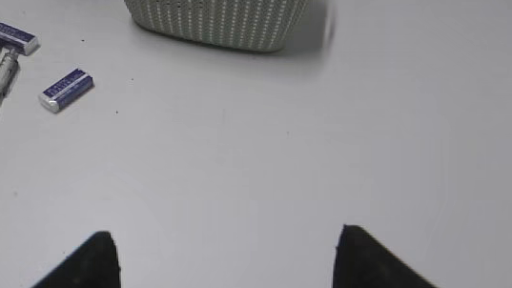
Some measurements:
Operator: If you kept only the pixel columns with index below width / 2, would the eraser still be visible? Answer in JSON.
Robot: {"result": "yes"}
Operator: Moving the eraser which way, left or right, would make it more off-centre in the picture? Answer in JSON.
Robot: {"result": "left"}
